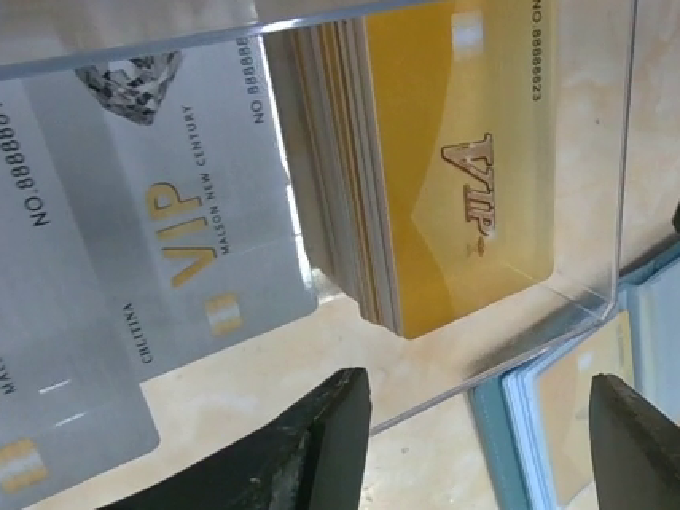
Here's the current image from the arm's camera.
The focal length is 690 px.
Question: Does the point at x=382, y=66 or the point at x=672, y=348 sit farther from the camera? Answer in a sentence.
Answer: Comparing how far the point at x=382, y=66 and the point at x=672, y=348 are from the camera, the farther is the point at x=672, y=348.

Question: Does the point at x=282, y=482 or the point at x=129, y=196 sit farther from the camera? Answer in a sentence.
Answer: Comparing how far the point at x=282, y=482 and the point at x=129, y=196 are from the camera, the farther is the point at x=129, y=196.

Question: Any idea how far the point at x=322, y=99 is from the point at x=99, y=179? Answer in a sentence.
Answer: Measured in 3D, the distance from the point at x=322, y=99 to the point at x=99, y=179 is 2.1 in.

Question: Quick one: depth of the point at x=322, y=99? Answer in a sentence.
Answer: From the look of it, the point at x=322, y=99 is 6.7 in from the camera.

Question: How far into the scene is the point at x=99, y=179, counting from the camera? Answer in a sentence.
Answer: The camera sees the point at x=99, y=179 at a depth of 6.8 in.

